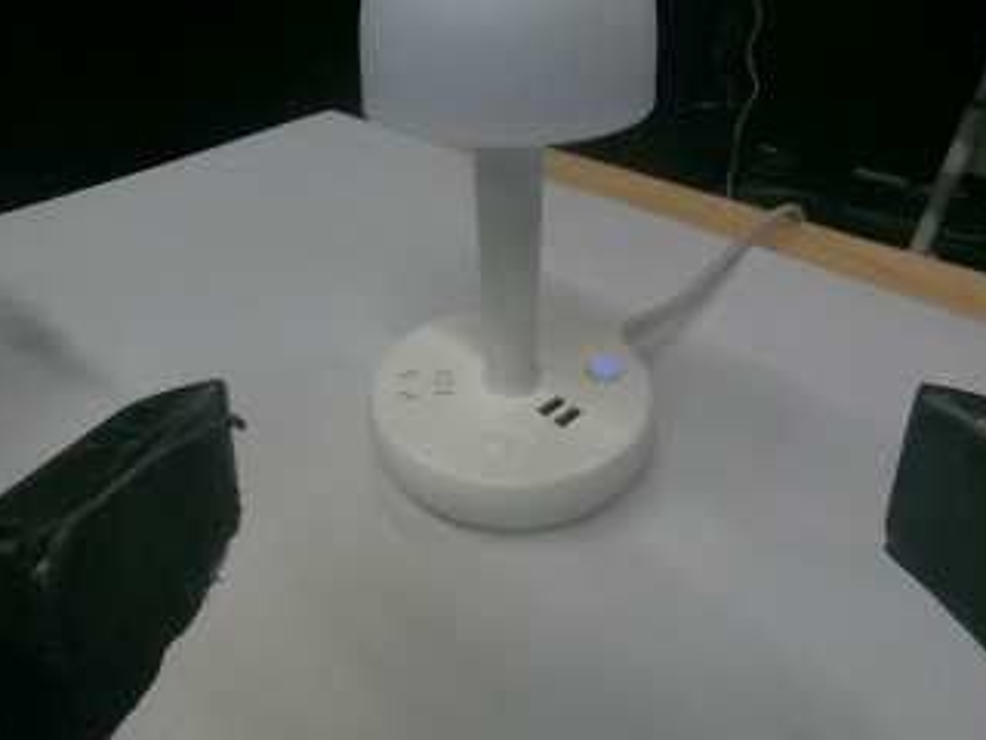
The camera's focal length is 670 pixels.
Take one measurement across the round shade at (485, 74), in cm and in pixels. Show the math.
True span ≈ 8.0 cm
Edges: (365, 74), (654, 74)
Span in the image = 654 - 365 = 289 px
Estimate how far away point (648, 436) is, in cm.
25.8
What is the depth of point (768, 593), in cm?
23.0
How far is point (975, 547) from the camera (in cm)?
7.4
